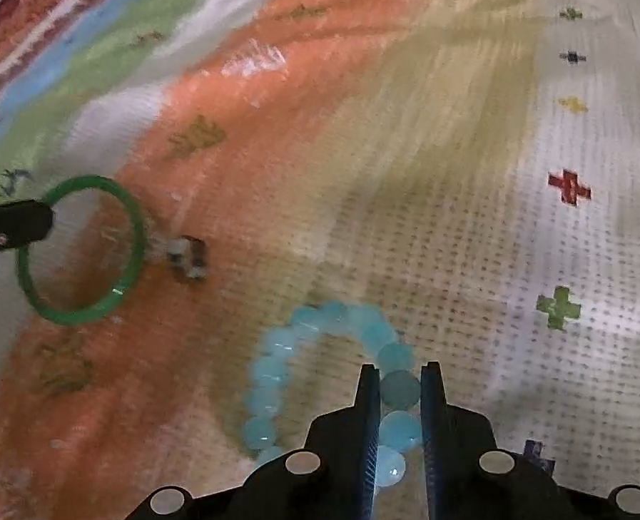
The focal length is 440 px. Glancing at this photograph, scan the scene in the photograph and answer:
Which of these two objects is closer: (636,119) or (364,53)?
(636,119)

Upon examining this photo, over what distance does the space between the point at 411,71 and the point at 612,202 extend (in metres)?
0.130

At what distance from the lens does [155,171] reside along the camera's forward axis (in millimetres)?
222

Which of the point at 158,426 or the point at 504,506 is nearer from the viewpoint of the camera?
the point at 504,506

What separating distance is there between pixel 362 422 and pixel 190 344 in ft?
0.318

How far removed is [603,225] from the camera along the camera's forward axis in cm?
15.1

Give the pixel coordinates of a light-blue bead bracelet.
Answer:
(295, 341)

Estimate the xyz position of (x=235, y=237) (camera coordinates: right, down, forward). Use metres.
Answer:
(-0.037, -0.009, 0.186)

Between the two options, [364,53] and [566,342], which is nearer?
[566,342]

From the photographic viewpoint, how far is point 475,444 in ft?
0.255

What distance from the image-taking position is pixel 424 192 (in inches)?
6.93

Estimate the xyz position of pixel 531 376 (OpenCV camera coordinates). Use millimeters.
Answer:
(68, 39, 128)

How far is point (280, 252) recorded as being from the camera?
17.6 cm

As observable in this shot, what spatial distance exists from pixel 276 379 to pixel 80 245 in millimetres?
137

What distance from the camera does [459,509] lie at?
0.206 feet

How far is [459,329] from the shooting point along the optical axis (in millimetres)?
143

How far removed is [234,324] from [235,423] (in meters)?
0.038

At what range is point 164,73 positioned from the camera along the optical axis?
0.902 feet
